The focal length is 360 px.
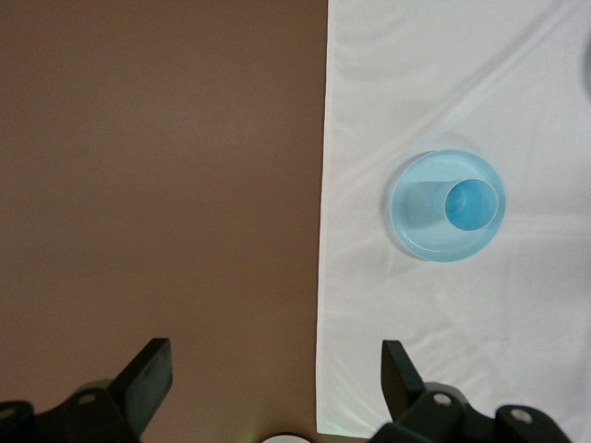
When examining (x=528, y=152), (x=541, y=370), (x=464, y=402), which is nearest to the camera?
(x=464, y=402)

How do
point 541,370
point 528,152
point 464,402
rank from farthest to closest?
point 541,370 > point 528,152 > point 464,402

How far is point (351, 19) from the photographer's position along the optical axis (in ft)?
1.781

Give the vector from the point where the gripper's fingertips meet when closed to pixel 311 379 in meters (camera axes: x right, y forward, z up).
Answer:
(0.035, 0.492, -0.222)

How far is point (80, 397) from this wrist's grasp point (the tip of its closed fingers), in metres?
0.081

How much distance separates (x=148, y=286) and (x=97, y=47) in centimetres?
40.3

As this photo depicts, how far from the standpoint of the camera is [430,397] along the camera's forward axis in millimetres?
106

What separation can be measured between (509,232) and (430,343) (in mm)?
235

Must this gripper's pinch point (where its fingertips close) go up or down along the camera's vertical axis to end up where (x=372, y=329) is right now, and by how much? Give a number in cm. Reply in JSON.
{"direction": "down", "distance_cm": 12.3}

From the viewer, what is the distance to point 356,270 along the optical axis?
0.616 meters

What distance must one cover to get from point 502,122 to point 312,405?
59.1 cm

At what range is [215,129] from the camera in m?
0.582

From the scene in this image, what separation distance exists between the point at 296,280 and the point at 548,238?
428mm

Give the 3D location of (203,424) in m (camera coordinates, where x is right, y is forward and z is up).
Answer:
(-0.182, 0.682, -0.382)

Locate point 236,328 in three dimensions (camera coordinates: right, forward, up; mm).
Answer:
(-111, 644, -185)

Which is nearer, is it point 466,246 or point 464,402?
point 464,402

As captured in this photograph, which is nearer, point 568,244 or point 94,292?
point 568,244

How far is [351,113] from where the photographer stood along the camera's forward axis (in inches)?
22.41

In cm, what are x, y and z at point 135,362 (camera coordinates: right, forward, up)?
(-5.9, 12.8, -4.9)

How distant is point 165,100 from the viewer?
0.577 metres

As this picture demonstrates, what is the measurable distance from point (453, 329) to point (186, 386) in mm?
500

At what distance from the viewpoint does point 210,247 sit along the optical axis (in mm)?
619

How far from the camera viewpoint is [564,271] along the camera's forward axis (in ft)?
1.971

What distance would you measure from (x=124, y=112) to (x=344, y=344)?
0.548m

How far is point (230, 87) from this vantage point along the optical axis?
56.9cm

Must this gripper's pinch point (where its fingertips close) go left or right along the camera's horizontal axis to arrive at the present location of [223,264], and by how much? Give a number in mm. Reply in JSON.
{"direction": "left", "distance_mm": 119}
